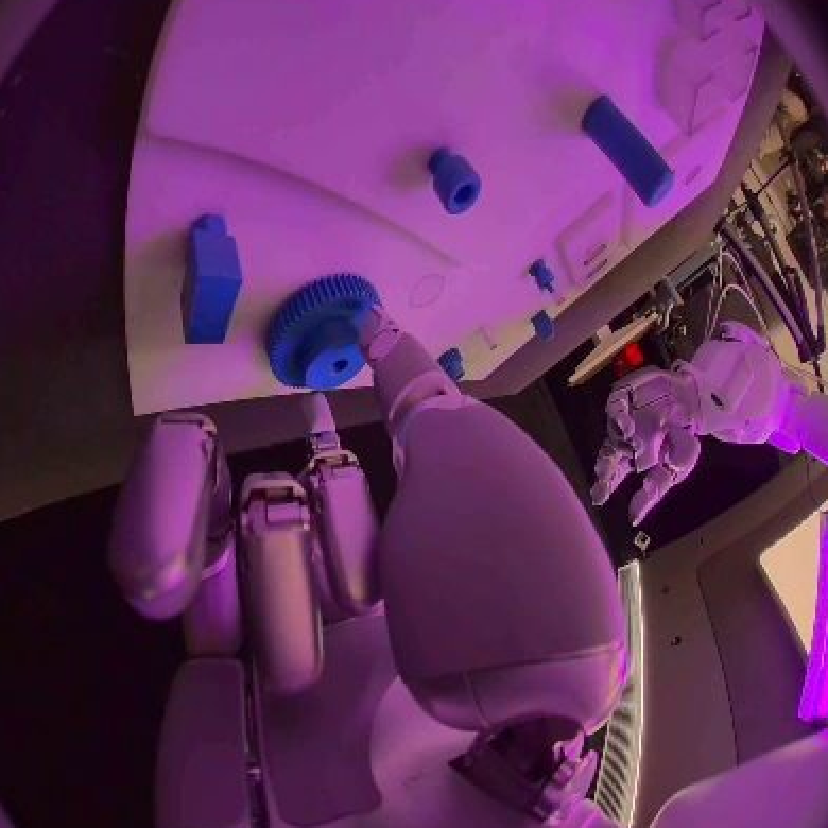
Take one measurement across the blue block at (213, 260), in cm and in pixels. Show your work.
True span: about 3.2 cm
Endpoints: (205, 343), (219, 214)
Span in pixels = sqrt((219 - 205)^2 + (343 - 214)^2) = 130 px
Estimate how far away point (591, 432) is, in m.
2.311
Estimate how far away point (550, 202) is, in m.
0.121
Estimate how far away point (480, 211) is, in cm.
10.3
